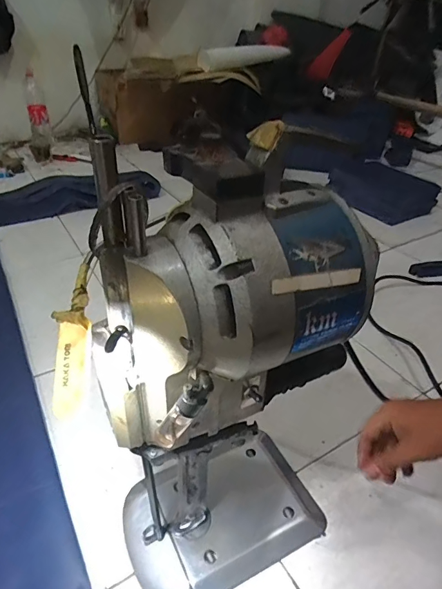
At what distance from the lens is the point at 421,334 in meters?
0.880

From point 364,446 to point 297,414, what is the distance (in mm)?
210

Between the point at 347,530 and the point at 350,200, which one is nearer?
the point at 347,530

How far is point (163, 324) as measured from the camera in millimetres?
299

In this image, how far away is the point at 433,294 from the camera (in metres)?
0.982

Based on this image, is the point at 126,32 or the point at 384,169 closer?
the point at 384,169

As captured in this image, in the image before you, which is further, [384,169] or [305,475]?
[384,169]

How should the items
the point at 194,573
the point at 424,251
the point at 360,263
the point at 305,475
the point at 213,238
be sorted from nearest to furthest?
the point at 213,238
the point at 360,263
the point at 194,573
the point at 305,475
the point at 424,251

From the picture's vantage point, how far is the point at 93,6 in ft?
5.415

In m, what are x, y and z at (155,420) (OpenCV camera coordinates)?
(-0.060, 0.115, 0.371)

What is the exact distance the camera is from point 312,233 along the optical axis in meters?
0.302

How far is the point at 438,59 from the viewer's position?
2.098 meters

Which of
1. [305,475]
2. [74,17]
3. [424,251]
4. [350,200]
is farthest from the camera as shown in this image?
[74,17]

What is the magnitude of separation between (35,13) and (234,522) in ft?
6.300

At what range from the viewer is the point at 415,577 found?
50.4cm

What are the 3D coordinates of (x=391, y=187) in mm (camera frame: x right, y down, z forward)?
(558, -349, 1329)

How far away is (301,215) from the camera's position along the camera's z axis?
305 millimetres

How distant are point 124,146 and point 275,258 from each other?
167.3 cm

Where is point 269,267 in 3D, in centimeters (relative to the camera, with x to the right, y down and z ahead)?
(3.4, -1.9, 28.3)

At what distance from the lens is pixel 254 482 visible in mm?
594

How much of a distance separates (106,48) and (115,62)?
6.3 cm

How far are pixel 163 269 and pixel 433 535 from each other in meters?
0.544

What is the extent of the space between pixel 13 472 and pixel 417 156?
1981mm
